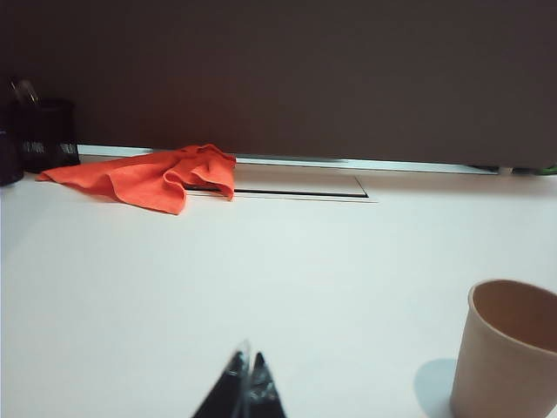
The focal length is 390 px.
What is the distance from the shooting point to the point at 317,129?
2.321 ft

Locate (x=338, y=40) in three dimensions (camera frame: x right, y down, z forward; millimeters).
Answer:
(84, -273, 639)

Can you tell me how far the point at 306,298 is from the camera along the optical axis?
0.391 meters

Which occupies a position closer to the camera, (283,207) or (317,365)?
(317,365)

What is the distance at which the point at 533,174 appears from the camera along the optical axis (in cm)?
81.3

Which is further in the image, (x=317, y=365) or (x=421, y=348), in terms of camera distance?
(x=421, y=348)

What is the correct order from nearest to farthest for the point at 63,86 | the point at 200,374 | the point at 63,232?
the point at 200,374 → the point at 63,232 → the point at 63,86

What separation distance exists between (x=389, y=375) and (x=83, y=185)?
0.485m

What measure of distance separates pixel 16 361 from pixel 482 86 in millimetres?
755

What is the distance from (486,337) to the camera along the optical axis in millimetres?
233

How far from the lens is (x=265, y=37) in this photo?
2.061ft

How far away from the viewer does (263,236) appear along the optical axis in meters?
0.495

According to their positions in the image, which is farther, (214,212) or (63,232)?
(214,212)

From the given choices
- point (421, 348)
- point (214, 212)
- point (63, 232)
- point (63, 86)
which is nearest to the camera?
point (421, 348)

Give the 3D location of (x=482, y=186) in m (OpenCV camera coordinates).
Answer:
(0.359, -0.042, 0.725)

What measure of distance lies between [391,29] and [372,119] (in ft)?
0.484

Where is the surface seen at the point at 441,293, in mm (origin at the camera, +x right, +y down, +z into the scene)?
(164, 87, 417)

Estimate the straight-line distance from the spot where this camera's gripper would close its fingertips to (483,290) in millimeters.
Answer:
224

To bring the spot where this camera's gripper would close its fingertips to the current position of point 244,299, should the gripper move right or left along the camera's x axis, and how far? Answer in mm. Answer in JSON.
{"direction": "left", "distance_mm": 31}

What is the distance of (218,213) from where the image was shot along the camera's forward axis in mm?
544

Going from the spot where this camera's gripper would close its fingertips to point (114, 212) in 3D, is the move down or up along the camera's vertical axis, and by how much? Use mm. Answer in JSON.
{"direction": "up", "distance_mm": 35}

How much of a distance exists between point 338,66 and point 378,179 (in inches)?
8.22

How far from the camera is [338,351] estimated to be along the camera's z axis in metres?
0.330

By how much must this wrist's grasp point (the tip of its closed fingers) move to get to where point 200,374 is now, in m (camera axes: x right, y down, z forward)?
(-0.055, 0.085, 0.202)

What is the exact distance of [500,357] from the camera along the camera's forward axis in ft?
0.752

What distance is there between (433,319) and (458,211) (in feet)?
0.945

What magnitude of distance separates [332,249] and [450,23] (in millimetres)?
438
